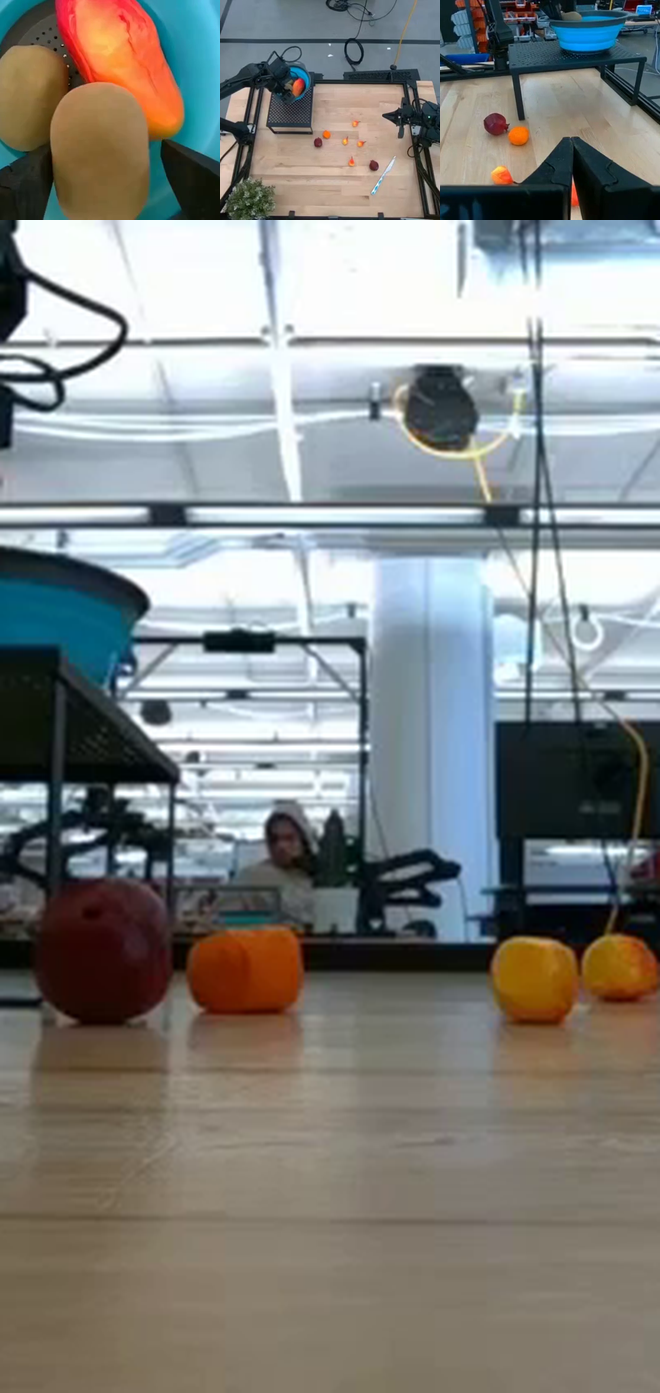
Along the tool's pointing axis, how far past the tip is the long red-orange fruit located at (118, 61) (mm)? Format: JSON Answer: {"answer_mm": 10}
What left-right and up-down translation of the end effector aligns it with the long red-orange fruit located at (118, 61), leaving depth alone (mm)? Format: JSON Use signs: + is right and down. Answer: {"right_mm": 5, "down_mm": -45}
Which gripper-frame move puts the fingers right at the brown oval fruit located at (27, 98) (mm)? Format: JSON Count right and down and forward as positive. Answer: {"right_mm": -46, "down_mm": -23, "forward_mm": 15}
